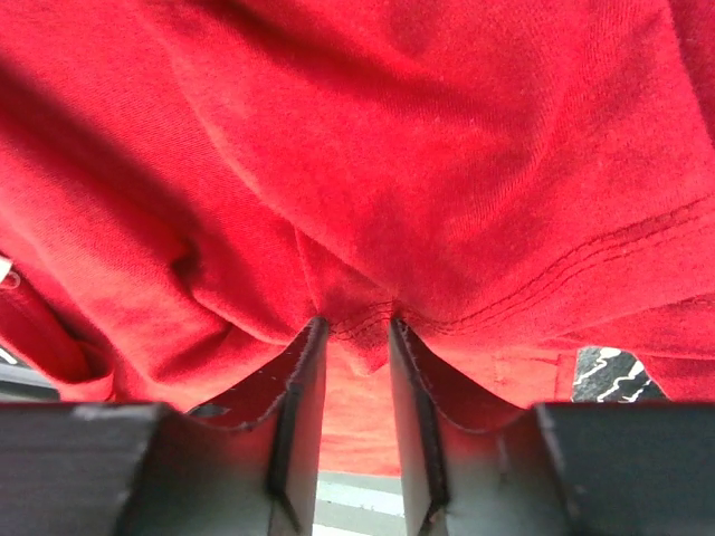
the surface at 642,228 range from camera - 11 cm
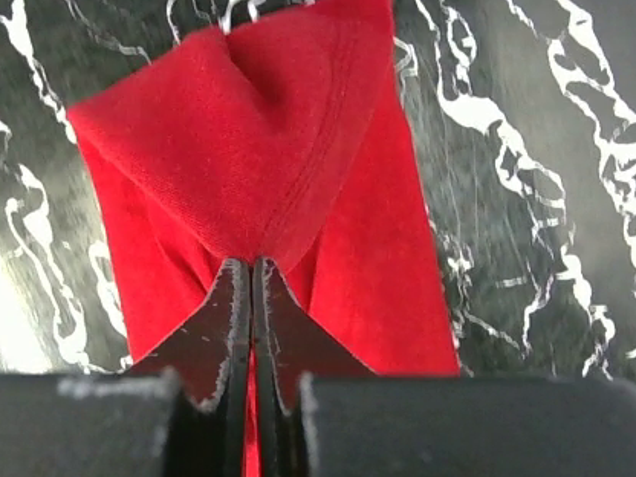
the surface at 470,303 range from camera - 34 cm
